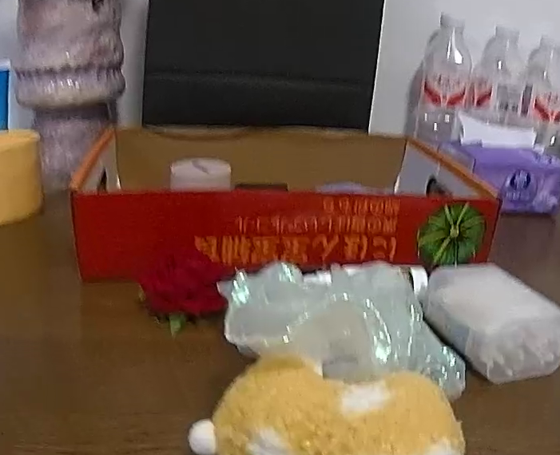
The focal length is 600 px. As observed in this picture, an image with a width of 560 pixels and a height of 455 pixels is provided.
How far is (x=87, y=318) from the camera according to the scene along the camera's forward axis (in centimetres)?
38.0

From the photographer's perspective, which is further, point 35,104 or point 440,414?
point 35,104

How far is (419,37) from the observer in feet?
2.483

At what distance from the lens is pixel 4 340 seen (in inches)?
13.75

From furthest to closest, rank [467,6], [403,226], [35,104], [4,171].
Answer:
[467,6] > [35,104] > [4,171] > [403,226]

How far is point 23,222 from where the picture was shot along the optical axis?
0.547 metres

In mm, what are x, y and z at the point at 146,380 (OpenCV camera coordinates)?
(-75, 82, 317)

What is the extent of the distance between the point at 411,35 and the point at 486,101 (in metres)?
0.131

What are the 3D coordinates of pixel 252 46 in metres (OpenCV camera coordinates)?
(-0.032, -0.199, 0.633)

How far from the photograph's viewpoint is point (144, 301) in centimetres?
40.4

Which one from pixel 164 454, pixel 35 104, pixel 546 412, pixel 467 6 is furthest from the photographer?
pixel 467 6

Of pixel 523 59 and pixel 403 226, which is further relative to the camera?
pixel 523 59

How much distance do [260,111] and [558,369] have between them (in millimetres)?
425

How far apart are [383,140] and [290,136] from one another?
103 mm

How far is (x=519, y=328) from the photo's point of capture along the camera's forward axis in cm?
33.0

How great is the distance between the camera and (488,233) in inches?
18.24

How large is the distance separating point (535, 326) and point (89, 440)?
26.0 cm

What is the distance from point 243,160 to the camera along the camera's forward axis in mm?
644

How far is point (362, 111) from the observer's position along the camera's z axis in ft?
2.172

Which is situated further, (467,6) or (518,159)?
(467,6)

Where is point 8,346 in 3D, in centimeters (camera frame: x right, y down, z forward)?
(-17.1, 6.8, 34.2)

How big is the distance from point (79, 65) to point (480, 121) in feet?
1.618

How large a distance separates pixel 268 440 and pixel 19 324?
0.228 metres
